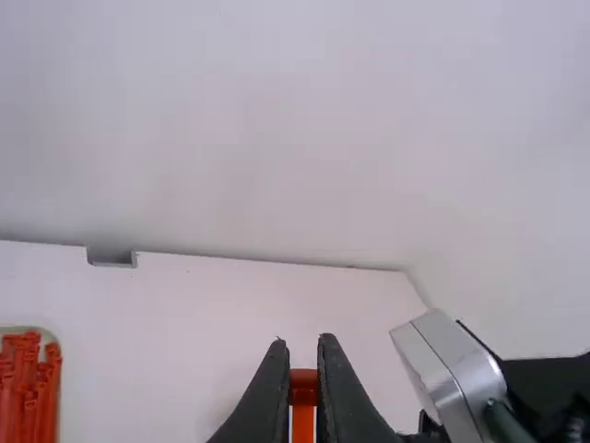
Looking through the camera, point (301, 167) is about 57.9 cm away.
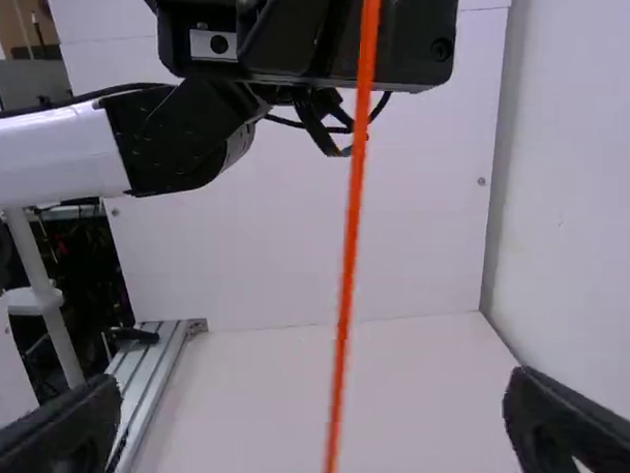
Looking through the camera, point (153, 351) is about 80.0 cm away.
